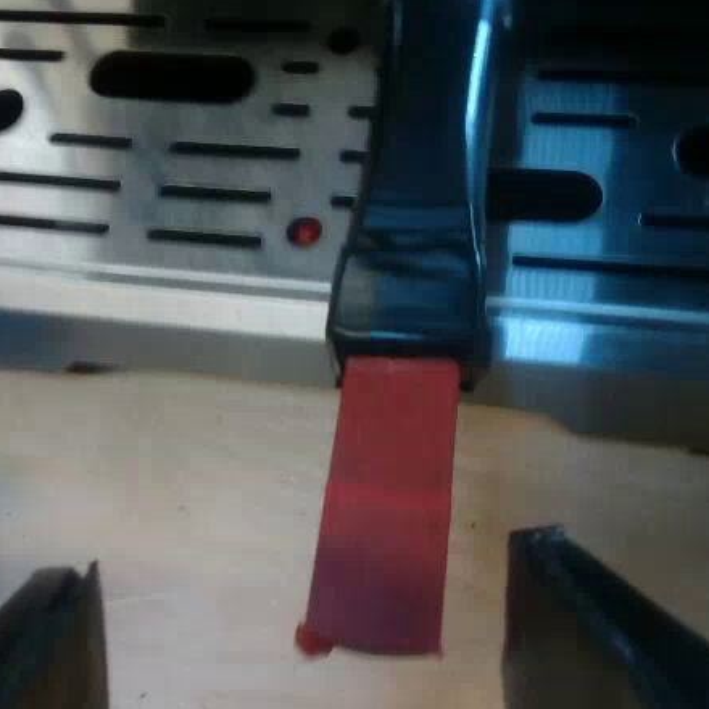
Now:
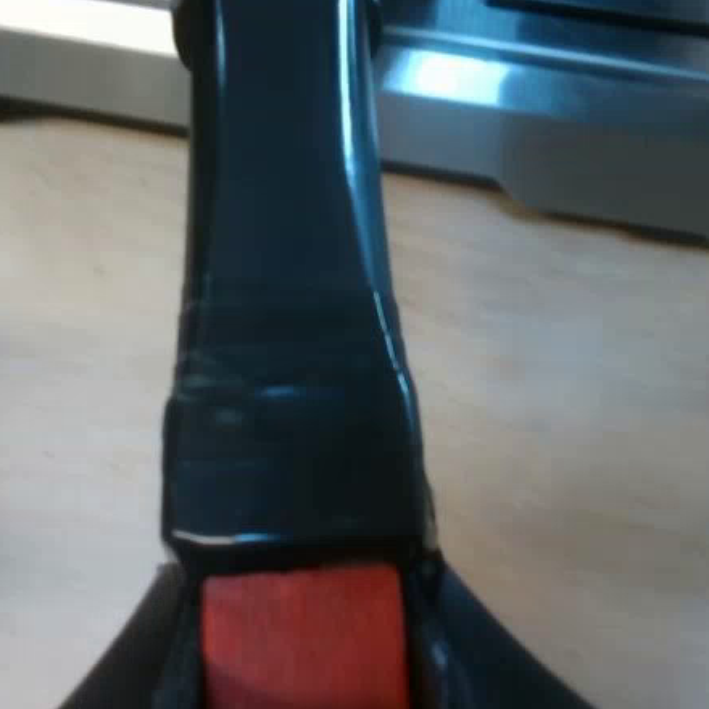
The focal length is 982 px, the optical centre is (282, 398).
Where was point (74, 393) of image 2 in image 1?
[165, 631]
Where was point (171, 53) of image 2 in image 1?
[233, 329]
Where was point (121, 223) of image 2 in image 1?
[201, 460]
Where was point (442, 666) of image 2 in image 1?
on the gripper
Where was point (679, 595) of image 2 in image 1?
out of view
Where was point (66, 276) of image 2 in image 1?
[153, 515]
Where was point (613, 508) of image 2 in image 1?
out of view
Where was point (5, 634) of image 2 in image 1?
out of view
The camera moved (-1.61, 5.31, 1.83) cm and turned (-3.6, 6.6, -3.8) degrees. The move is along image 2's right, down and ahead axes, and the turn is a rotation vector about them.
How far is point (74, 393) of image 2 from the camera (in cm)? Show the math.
Match in image 1: (165, 631)
Lens distortion: small
Corrected for the turn = (165, 631) rotated by (3.6, -6.6, 3.8) degrees = (37, 559)
Parallax in y = 559 - 393 = 166 px
Pixels from centre = 559 - 398 = 161 px
Depth = (focal length * move down - pixels from centre * move ahead) / parallax = (982 * 5.31 - 161 * 1.83) / 166 = (5214.42 - 294.63) / 166 = 4919.79 / 166 = 29.6 cm
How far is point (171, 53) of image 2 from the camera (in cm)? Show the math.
Match in image 1: (233, 329)
Lens distortion: small
Corrected for the turn = (233, 329) rotated by (3.6, -6.6, 3.8) degrees = (125, 258)
Parallax in y = 258 - 53 = 205 px
Pixels from centre = 258 - 398 = -140 px
Depth = (focal length * move down - pixels from centre * move ahead) / parallax = (982 * 5.31 - (-140) * 1.83) / 205 = (5214.42 - (-256.2)) / 205 = 5470.62 / 205 = 26.7 cm
